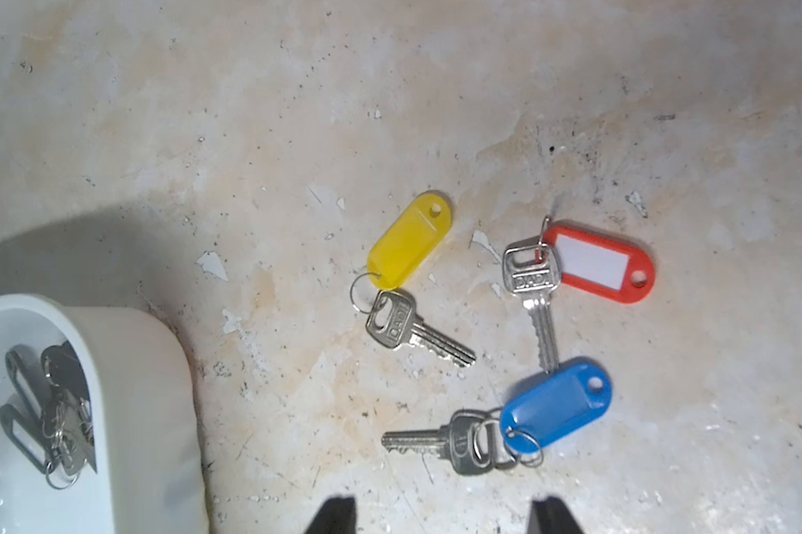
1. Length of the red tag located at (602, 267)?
4.1 centimetres
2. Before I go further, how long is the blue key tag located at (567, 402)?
4.8 centimetres
